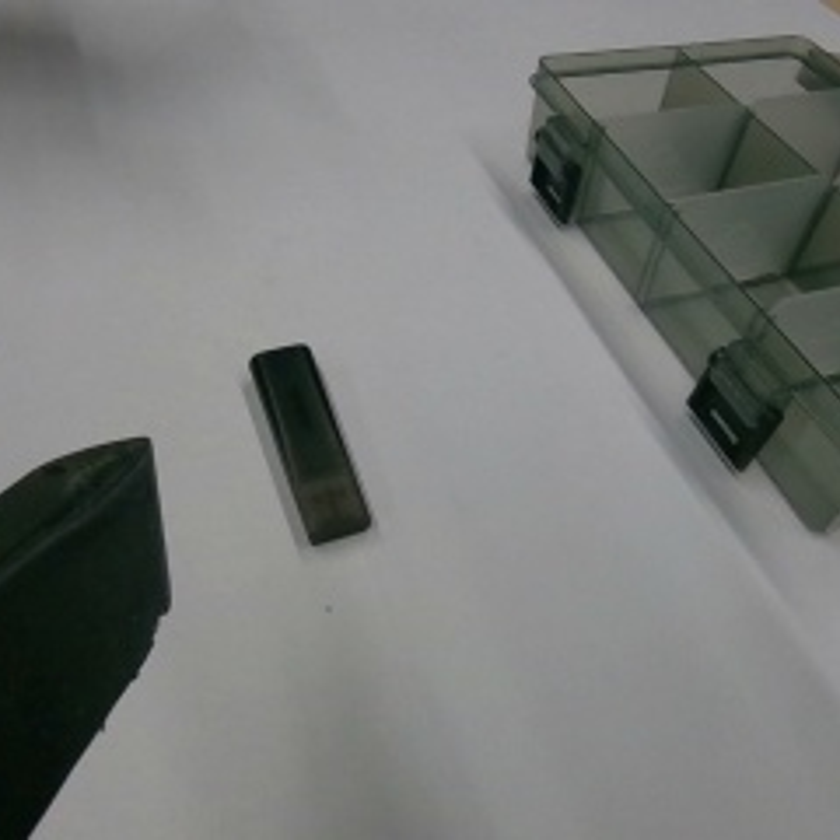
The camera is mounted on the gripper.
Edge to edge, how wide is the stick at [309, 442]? approx. 1.6 cm
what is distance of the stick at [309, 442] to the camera approx. 20.2 cm
